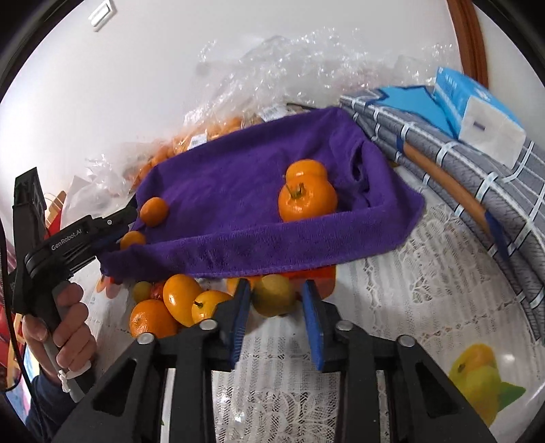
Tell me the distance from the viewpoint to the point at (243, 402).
0.094 m.
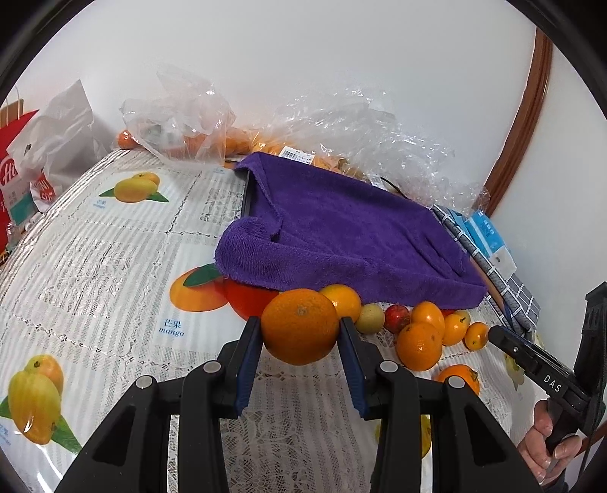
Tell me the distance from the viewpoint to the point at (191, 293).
0.152 m.
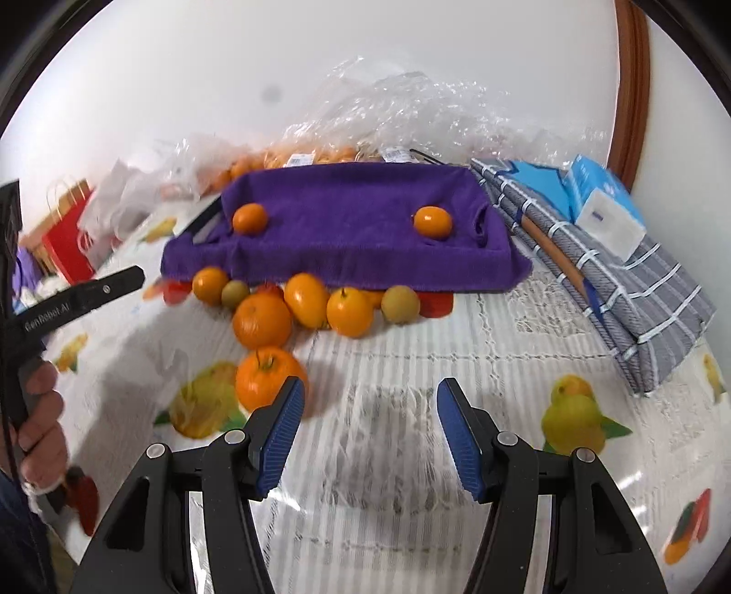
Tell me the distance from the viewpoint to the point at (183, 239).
0.246 m.
